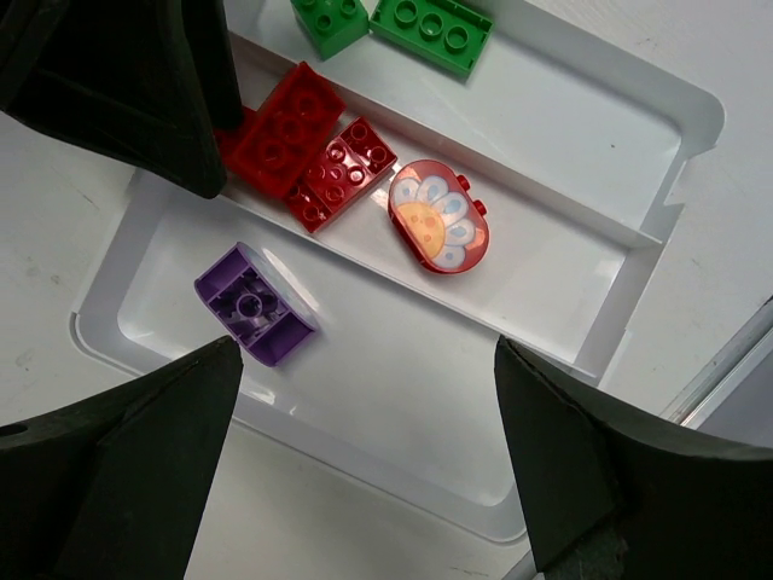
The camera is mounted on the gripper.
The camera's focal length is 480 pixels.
### From the camera's perspective, does the purple lego seen at column 243, row 289 sit right or left of the hand?
left

### gripper needs to line up with the white three-compartment plastic tray seen at column 570, row 135. which way should it move sideways, left or right?
right

### On screen, relative to the white three-compartment plastic tray seen at column 570, row 135, is the purple lego seen at column 243, row 289 up or down?
down

### Does a forward translation of 80 millimeters carry the gripper's fingertips past the point level with the white three-compartment plastic tray seen at column 570, row 135? True or false?
False

